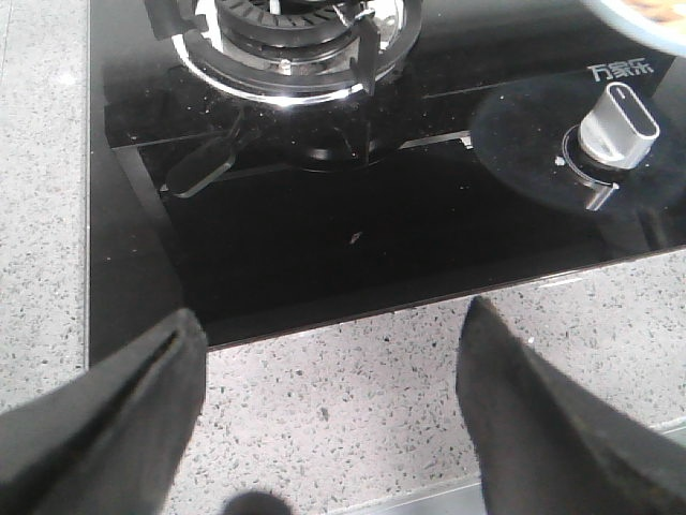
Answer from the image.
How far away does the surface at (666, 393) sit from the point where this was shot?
26.2 cm
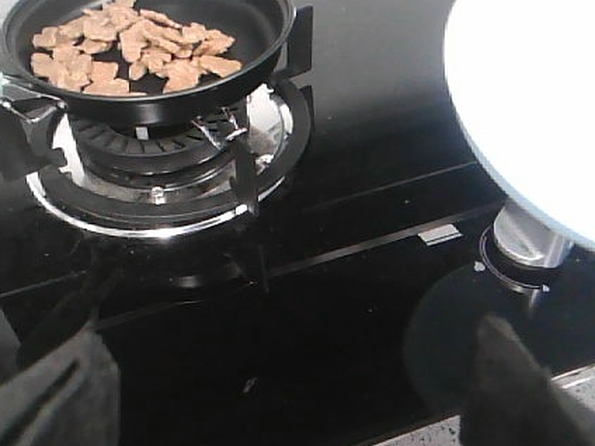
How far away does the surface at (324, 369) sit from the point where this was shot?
33.5 cm
